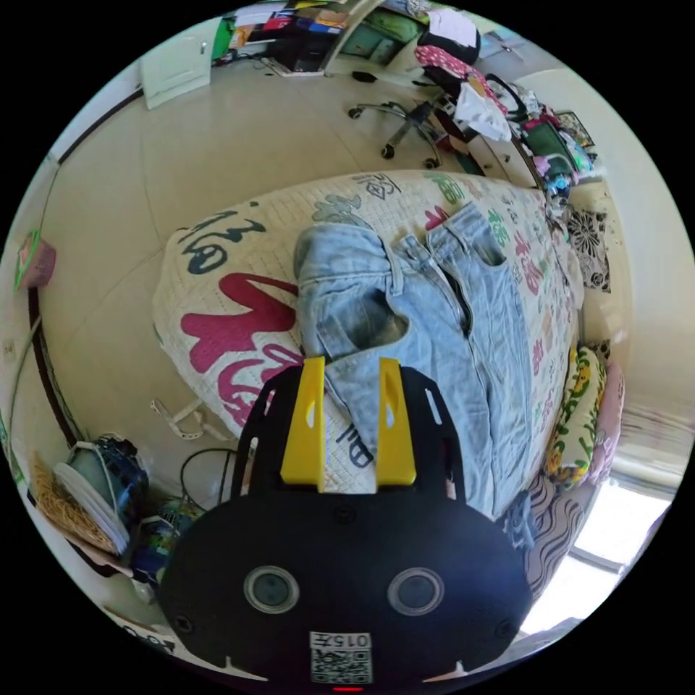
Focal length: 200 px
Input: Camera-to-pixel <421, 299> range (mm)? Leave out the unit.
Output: 212
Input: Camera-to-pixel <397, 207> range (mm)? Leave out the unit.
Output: 226
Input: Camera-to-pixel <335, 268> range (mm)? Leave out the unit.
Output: 148
